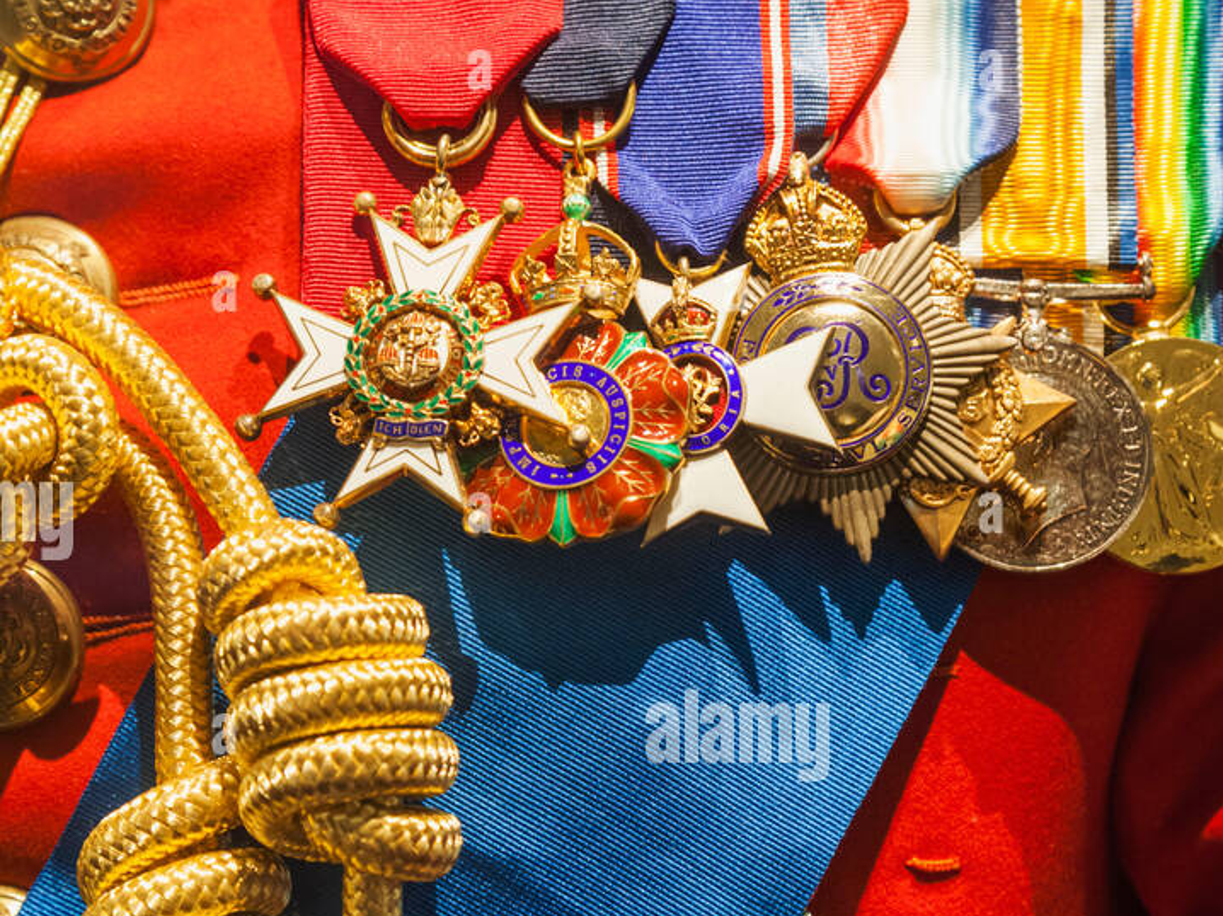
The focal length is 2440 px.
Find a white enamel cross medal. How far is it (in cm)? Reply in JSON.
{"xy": [419, 354], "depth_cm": 35.5}
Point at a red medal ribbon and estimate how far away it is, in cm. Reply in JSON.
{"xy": [418, 26], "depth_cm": 36.2}
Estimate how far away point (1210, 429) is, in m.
0.37
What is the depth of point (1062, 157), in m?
0.38
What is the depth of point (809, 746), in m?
0.37
